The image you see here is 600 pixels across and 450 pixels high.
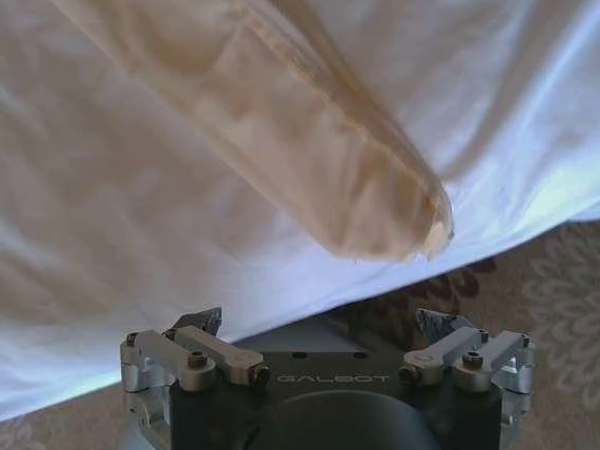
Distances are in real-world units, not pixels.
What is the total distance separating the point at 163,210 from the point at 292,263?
0.100 meters

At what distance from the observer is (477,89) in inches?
10.22

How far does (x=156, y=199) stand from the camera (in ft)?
0.958

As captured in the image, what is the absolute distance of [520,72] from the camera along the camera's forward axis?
25.6cm

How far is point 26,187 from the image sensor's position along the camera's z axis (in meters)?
0.294

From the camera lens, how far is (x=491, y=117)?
262mm

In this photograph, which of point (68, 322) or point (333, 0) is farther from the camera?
point (68, 322)

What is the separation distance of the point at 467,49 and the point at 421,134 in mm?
59

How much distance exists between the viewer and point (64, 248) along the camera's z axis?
30.2cm

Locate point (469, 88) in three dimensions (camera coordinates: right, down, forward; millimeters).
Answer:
(108, -87, 260)

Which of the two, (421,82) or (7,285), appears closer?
(421,82)

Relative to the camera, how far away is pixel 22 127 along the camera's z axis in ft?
0.941

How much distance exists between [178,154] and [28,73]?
0.381 ft

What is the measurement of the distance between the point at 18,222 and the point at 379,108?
27.0cm

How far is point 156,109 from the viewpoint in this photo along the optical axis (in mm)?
281

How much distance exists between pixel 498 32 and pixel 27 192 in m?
0.339

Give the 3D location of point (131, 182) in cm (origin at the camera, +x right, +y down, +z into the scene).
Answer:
(-11.9, -3.0, 29.1)

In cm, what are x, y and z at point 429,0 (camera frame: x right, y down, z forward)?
(8.2, -14.2, 25.7)

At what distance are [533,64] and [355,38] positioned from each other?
0.368 ft

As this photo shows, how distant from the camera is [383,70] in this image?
26.2cm
